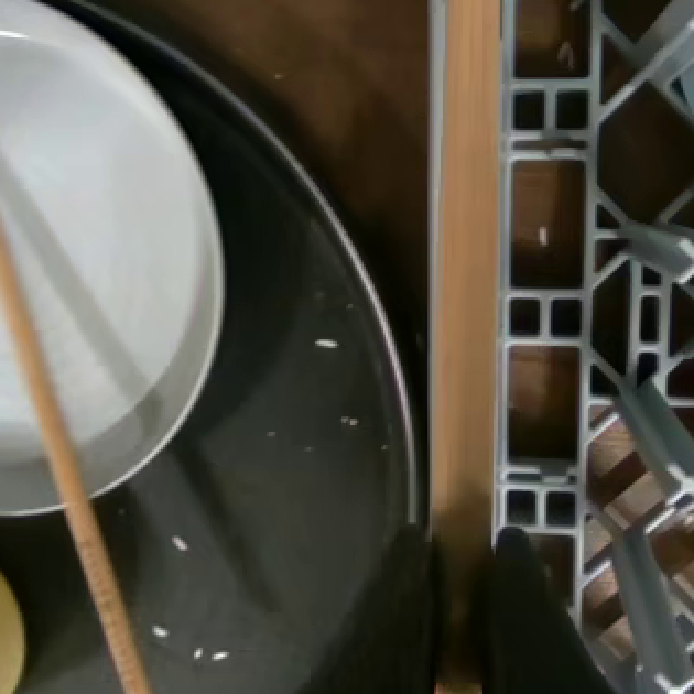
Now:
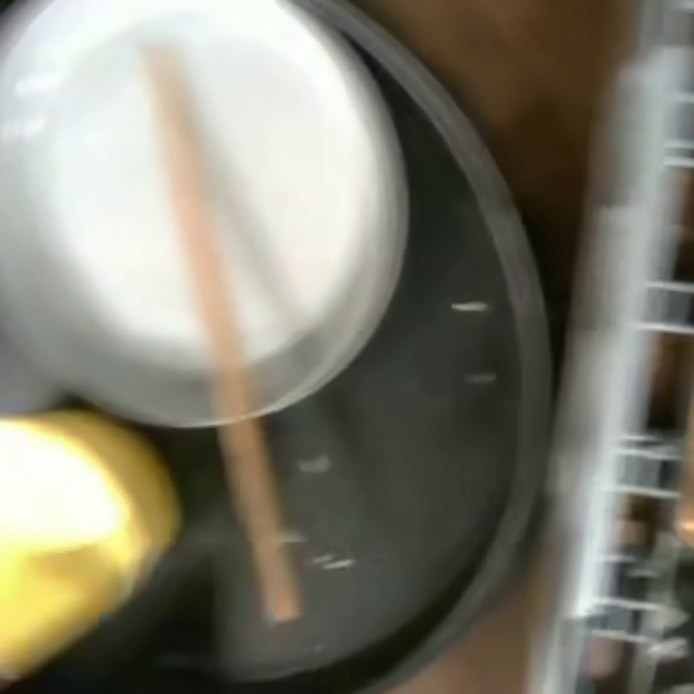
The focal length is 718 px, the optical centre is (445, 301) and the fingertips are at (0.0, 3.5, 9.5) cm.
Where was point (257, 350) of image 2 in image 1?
[98, 418]
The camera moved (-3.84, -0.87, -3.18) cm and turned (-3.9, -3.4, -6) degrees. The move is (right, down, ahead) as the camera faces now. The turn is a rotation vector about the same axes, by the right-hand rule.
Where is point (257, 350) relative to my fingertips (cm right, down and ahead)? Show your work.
Match in image 1: (98, 418)
Lens distortion: small
With the camera's turn undone = (98, 418) rotated by (3.9, 3.4, 6) degrees = (144, 333)
Disparity in x = 144 - 257 = -113 px
Pixels from centre = 144 - 445 = -301 px
Depth = (focal length * move right - pixels from centre * move ahead) / disparity = (718 * (-3.84) - (-301) * (-3.18)) / (-113) = (-2757.12 - 957.18) / (-113) = -3714.3 / (-113) = 32.9 cm
Right of the camera = (x - centre x) * depth / focal length = (257 - 445) * 32.9 / 718 = -8.6 cm
Down from the camera = (y - centre y) * depth / focal length = (350 - 301) * 32.9 / 718 = 2.2 cm
From the fingertips = (right, down, depth) - fingertips = (-8.6, 2.2, 32.9) - (0.0, 3.5, 9.5) = (-8.6, -1.3, 23.4) cm
Is that point where the fingertips would close? no
